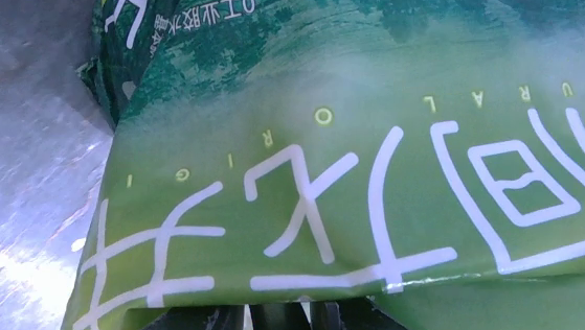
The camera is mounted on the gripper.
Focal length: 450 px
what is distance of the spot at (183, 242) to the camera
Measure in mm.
97 millimeters.
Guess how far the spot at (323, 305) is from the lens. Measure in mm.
97 millimeters.
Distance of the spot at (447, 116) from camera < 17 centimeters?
Yes.
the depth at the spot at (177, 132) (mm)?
117 millimeters.
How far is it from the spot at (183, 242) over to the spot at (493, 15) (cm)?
10.7 centimeters.
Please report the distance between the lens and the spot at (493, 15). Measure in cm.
13.3 centimeters.
